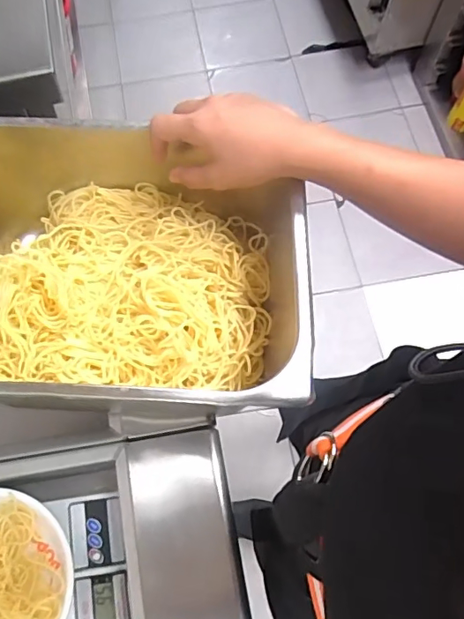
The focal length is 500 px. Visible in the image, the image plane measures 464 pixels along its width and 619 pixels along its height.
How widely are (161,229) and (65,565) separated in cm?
34.2

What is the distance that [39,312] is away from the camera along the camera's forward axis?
42.5 centimetres

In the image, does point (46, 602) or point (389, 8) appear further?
point (389, 8)

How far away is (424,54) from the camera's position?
1637mm

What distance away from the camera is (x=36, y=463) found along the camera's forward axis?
473mm

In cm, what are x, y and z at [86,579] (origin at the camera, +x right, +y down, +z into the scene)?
(-15.0, 28.0, 48.7)

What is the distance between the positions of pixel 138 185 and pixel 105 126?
75mm

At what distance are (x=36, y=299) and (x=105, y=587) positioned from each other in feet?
1.007

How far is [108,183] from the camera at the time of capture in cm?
51.3

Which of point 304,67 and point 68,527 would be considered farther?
point 304,67

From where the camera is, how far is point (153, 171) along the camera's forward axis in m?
0.502

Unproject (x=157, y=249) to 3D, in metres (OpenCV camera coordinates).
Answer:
(-0.071, -0.055, 0.465)

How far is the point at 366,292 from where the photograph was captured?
4.814 feet

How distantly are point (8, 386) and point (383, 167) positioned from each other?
322 mm

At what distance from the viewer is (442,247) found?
402 mm

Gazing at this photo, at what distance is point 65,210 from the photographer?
0.501 meters

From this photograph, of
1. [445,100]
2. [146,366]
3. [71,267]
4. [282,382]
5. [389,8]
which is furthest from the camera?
[445,100]

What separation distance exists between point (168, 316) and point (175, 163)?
0.162 meters

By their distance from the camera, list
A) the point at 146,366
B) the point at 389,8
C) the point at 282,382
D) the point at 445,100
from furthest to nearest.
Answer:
the point at 445,100, the point at 389,8, the point at 146,366, the point at 282,382

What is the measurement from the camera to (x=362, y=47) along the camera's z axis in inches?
69.73

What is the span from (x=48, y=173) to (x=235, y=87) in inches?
54.52

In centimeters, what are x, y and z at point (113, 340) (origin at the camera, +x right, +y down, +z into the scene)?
(-10.1, 2.7, 41.3)

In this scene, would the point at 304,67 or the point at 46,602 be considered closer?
the point at 46,602
